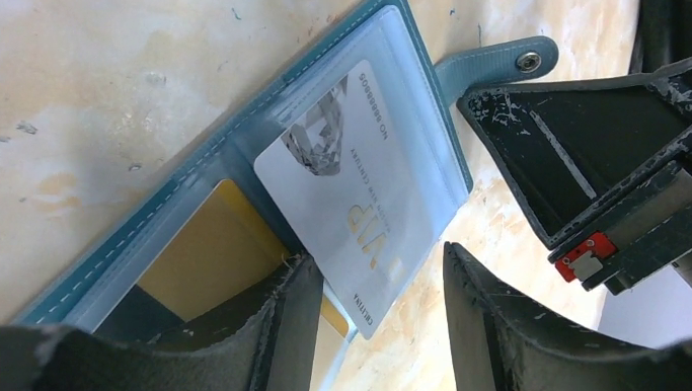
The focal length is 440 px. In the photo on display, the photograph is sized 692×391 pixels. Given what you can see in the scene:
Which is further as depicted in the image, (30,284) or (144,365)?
(30,284)

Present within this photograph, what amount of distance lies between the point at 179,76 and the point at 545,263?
11.74 inches

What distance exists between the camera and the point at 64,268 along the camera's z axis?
0.344 feet

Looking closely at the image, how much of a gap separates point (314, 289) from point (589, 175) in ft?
0.335

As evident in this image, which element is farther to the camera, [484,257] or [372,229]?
[484,257]

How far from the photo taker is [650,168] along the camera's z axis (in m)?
0.125

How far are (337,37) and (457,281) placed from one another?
84 millimetres

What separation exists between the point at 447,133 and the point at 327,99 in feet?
0.221

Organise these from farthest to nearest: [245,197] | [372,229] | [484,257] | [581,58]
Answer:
[581,58] > [484,257] > [372,229] > [245,197]

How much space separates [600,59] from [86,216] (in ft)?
1.123

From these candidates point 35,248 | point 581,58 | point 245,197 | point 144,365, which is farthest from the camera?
point 581,58

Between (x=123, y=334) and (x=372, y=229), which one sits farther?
(x=372, y=229)

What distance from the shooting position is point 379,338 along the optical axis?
195 millimetres

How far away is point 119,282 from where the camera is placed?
0.365ft

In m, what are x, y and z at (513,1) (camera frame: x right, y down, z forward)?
(0.084, -0.097, 0.212)

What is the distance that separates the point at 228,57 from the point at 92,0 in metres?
0.032

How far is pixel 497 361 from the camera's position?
0.075m

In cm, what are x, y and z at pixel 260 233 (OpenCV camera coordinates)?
(-2.5, 1.2, 13.5)

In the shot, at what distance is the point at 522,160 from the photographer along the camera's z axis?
0.553 feet

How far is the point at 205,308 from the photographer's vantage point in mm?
128

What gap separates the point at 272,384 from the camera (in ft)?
0.275

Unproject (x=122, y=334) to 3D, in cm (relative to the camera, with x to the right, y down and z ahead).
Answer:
(-5.6, 3.5, 11.4)

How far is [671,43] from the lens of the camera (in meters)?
0.340
